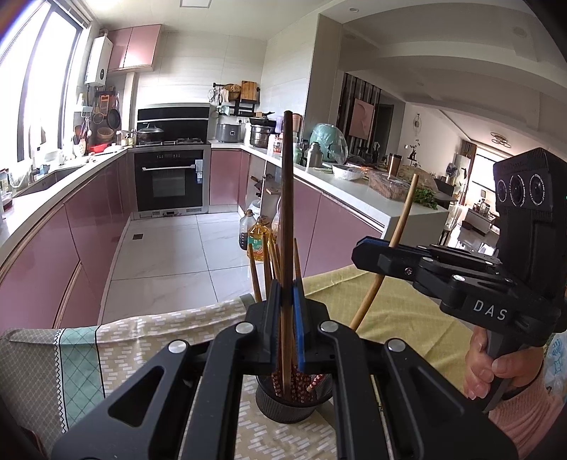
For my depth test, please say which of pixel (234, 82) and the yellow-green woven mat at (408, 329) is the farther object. pixel (234, 82)
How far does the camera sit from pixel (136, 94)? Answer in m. 1.758
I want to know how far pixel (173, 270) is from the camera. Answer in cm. 145.7
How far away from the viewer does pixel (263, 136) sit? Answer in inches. 76.9
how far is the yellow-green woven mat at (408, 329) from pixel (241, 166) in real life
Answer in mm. 2221
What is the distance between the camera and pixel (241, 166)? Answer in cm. 226.3
